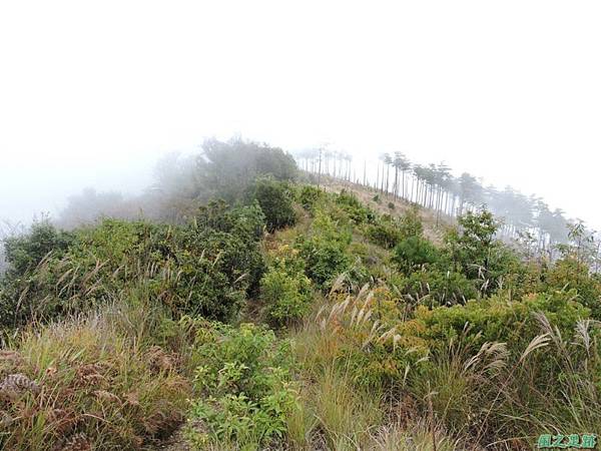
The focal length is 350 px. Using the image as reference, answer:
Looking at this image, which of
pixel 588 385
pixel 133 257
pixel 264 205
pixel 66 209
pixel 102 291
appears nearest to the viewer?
pixel 588 385

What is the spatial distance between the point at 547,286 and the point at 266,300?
395 cm

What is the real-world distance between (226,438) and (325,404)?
2.62ft

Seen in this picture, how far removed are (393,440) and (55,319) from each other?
3420 millimetres

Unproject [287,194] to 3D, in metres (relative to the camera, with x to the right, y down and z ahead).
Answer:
(-0.49, -1.19, 13.52)

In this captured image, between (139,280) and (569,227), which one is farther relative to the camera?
(569,227)

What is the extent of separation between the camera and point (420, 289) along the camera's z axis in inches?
195

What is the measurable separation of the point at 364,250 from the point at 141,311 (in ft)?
20.0

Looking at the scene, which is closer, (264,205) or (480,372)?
(480,372)

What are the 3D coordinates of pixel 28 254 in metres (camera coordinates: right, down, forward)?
(-4.72, 0.50, 6.00)

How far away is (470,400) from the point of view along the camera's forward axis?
2639mm

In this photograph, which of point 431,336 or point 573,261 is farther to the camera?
point 573,261

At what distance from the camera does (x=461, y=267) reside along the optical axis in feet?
21.0

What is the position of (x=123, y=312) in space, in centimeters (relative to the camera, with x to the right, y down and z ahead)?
(-176, 86, 344)

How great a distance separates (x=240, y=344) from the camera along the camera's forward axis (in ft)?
8.84

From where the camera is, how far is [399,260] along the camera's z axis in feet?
23.4

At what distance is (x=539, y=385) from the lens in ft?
8.67

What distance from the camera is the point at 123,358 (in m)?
2.52

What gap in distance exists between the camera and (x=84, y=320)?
322cm

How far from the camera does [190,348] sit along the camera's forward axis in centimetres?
325

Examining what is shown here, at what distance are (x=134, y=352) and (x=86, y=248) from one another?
12.2ft

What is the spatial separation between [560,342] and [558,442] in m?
0.74

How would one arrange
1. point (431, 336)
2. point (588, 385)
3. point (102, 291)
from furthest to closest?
point (102, 291), point (431, 336), point (588, 385)
